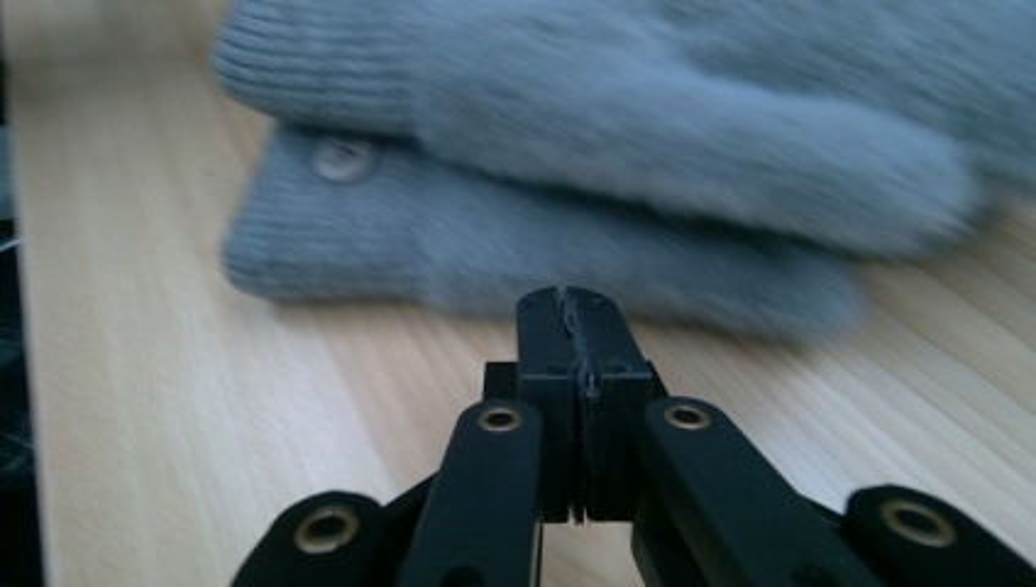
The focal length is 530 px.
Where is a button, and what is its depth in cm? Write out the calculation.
Location: (343, 155)
Edges: (313, 158), (377, 163)
Size in the image = sqrt((377 - 313)**2 + (163 - 158)**2) = 64 px
Real size ~ 2.0 cm
Depth = focal length * real size / size in the image = 530 * 2.0 / 64 = 16.6 cm
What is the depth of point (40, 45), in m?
0.27
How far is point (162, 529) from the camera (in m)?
0.13
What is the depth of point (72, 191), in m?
0.20
